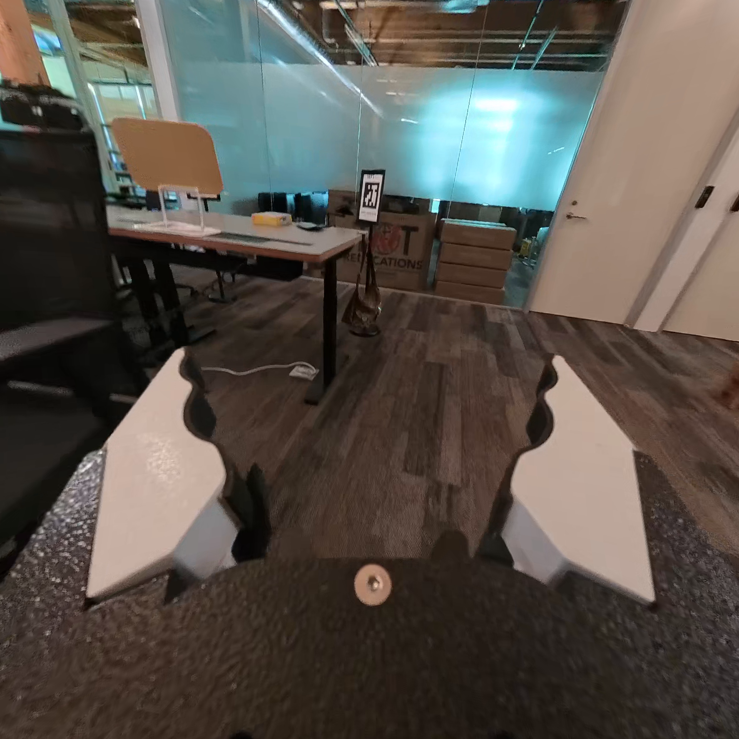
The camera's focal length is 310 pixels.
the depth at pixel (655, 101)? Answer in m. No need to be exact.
2.3 meters
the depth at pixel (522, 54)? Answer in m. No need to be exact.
2.4 meters
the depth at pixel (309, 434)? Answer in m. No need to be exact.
1.5 meters
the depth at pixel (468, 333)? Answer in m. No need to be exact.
2.6 meters
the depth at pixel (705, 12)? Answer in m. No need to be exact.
2.1 meters
